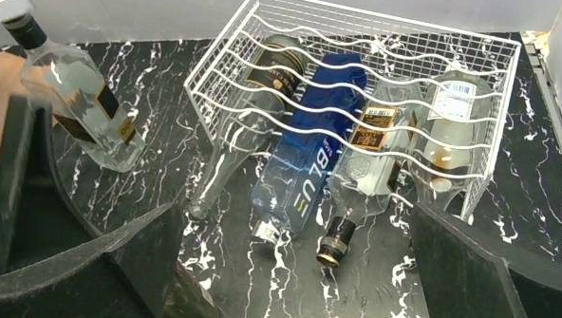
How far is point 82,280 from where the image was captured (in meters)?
0.085

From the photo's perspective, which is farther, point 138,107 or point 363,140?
point 138,107

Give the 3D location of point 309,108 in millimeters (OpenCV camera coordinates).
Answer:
(37, -65, 531)

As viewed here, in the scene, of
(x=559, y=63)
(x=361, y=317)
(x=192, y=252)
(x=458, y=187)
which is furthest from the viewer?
(x=559, y=63)

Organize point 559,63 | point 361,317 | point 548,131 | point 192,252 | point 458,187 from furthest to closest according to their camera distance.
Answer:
point 559,63
point 548,131
point 192,252
point 458,187
point 361,317

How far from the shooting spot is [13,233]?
0.184 metres

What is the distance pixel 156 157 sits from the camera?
2.113ft

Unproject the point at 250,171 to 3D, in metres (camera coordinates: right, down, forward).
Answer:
(-0.045, 0.018, 0.610)

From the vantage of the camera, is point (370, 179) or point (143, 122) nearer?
point (370, 179)

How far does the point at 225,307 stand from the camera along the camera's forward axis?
507 millimetres

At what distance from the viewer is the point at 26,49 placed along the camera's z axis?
1.511ft

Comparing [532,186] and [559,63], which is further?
[559,63]

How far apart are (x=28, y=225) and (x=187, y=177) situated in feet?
1.373

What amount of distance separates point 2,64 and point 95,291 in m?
0.874

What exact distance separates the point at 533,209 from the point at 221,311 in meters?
0.425

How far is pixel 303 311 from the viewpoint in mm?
493

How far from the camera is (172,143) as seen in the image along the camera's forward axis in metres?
0.655

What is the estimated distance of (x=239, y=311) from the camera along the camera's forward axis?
50.3 centimetres

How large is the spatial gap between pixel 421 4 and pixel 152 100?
0.489 m

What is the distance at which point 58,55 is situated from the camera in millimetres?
476

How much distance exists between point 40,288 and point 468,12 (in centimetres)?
77.3

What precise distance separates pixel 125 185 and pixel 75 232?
419 mm

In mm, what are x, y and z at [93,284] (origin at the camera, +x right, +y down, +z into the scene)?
(-40, 27, 89)
